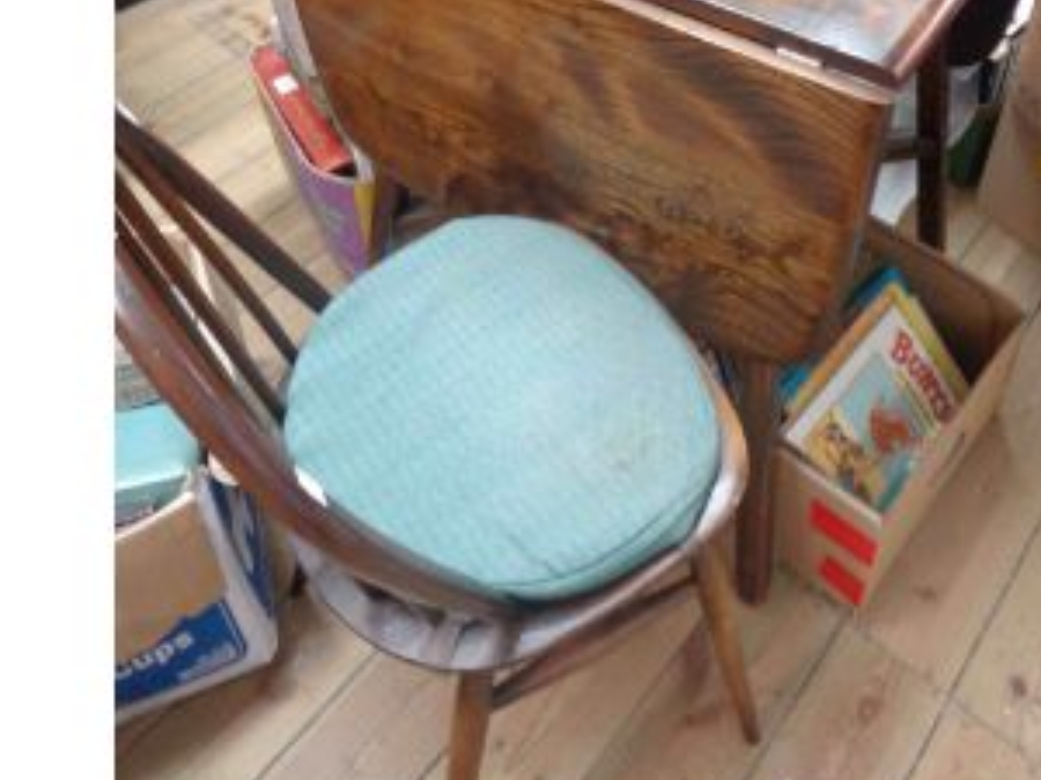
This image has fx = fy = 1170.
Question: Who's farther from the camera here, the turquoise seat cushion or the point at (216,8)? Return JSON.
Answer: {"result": "point at (216,8)"}

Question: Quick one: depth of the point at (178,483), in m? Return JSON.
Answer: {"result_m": 1.16}

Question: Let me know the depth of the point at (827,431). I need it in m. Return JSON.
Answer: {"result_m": 1.36}

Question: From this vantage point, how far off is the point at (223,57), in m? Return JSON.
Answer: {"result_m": 2.22}

